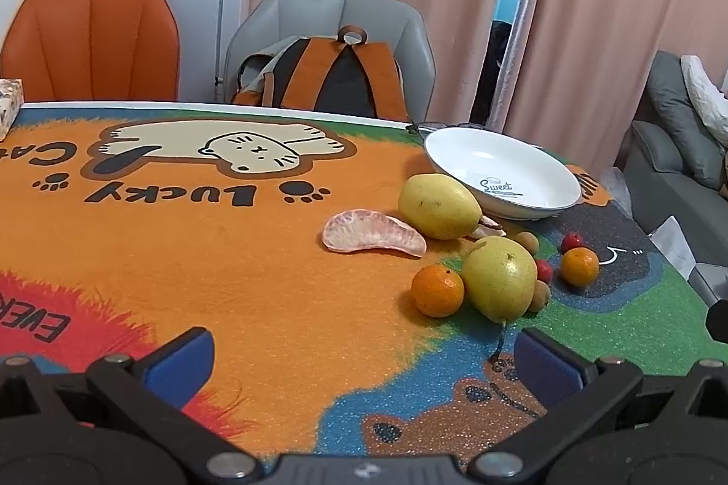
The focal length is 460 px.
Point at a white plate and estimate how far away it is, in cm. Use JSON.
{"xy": [518, 182], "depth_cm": 58.0}
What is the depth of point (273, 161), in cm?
53.1
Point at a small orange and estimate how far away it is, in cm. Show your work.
Pixel: (436, 285)
Opposite edges: (437, 264), (437, 317)
Apparent span = 317 - 264 = 53 px
Real span ≈ 4.2 cm
Distance from the camera = focal length * real span / apparent span = 460 * 4.2 / 53 = 36.5 cm
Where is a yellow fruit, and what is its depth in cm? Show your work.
Pixel: (436, 205)
Opposite edges: (406, 181), (471, 232)
Apparent span = sqrt((471 - 406)^2 + (232 - 181)^2) = 83 px
Real span ≈ 7.9 cm
Distance from the camera = focal length * real span / apparent span = 460 * 7.9 / 83 = 43.8 cm
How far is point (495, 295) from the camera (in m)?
0.33
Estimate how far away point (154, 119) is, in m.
0.59
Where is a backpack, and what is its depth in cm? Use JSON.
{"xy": [344, 74], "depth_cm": 91.5}
